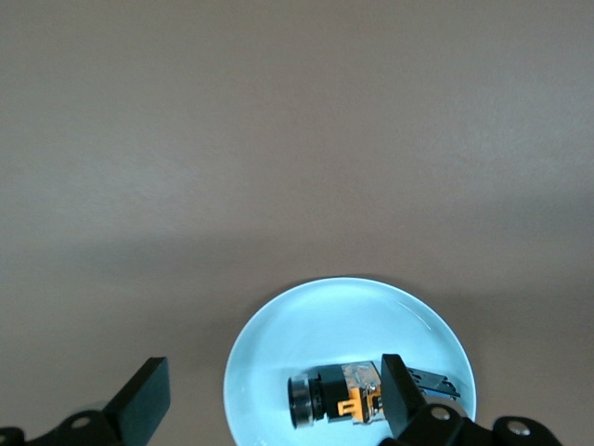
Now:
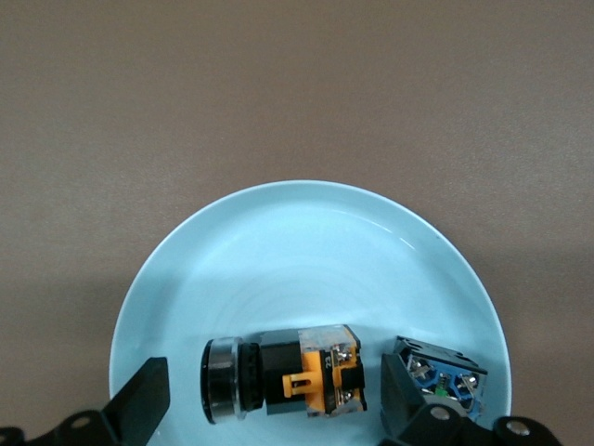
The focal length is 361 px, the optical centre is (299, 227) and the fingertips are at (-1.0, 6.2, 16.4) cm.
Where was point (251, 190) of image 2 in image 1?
[310, 283]
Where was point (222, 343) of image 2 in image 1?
[298, 379]
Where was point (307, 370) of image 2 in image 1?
[352, 398]
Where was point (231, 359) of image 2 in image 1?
[305, 391]
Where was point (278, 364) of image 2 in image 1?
[334, 394]
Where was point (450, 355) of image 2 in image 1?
[439, 382]
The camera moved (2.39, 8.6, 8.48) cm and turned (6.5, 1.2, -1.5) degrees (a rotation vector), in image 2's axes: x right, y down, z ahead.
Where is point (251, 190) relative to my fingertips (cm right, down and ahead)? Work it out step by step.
Match in image 1: (310, 283)
Lens distortion: small
Without the rotation = (310, 283) rotated by (-6.5, -1.2, 1.5) degrees = (301, 326)
Parallax in y = 326 - 190 = 136 px
Pixels from centre = 326 - 227 = 99 px
Depth = (focal length * move down - pixels from centre * move ahead) / parallax = (361 * 8.6 - 99 * 8.48) / 136 = (3104.6 - 839.52) / 136 = 2265.08 / 136 = 16.7 cm
Right of the camera = (x - centre x) * depth / focal length = (251 - 299) * 16.7 / 361 = -2.2 cm
Down from the camera = (y - centre y) * depth / focal length = (190 - 227) * 16.7 / 361 = -1.7 cm
Offset = (right, down, depth) - fingertips = (-2.2, -1.7, 16.7) - (-1.0, 6.2, 16.4) = (-1.2, -7.9, 0.3) cm
Between the fingers? no
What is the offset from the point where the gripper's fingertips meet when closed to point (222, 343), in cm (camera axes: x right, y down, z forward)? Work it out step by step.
Match in image 1: (298, 379)
Lens distortion: small
Without the rotation = (298, 379) rotated by (-6.5, -1.2, 1.5) degrees = (285, 430)
Parallax in y = 430 - 343 = 87 px
Pixels from centre = 430 - 227 = 203 px
Depth = (focal length * move down - pixels from centre * move ahead) / parallax = (361 * 8.6 - 203 * 8.48) / 87 = (3104.6 - 1721.44) / 87 = 1383.16 / 87 = 15.9 cm
Right of the camera = (x - centre x) * depth / focal length = (222 - 299) * 15.9 / 361 = -3.4 cm
Down from the camera = (y - centre y) * depth / focal length = (343 - 227) * 15.9 / 361 = 5.1 cm
Offset = (right, down, depth) - fingertips = (-3.4, 5.1, 15.9) - (-1.0, 6.2, 16.4) = (-2.4, -1.1, -0.5) cm
Between the fingers? maybe
